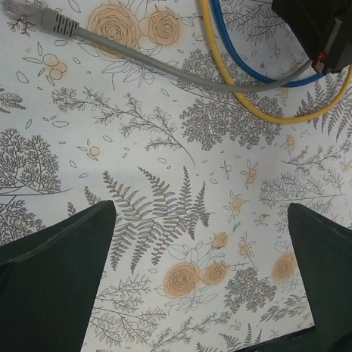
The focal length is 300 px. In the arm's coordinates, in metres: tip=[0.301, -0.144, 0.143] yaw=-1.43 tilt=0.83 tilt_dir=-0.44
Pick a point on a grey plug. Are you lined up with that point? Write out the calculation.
Grey plug: at (31, 11)
Going straight down, the gripper lands at: (128, 167)
Error right in the image ≈ -0.061 m
Error up in the image ≈ 0.114 m
Image right, in the arm's axes = (cos(yaw), sin(yaw)) = (cos(-1.43), sin(-1.43)) = (0.140, -0.990)
Image up, in the arm's axes = (-sin(yaw), cos(yaw)) = (0.990, 0.140)
Move = error right * image right + error up * image up = -0.061 * (0.140, -0.990) + 0.114 * (0.990, 0.140) = (0.104, 0.076) m
New position = tip + move = (0.301, -0.144) + (0.104, 0.076) = (0.405, -0.068) m
Distance to move = sqrt(0.104^2 + 0.076^2) = 0.129 m
Lined up (within 0.02 m)? 0.129 >= 0.02, so no
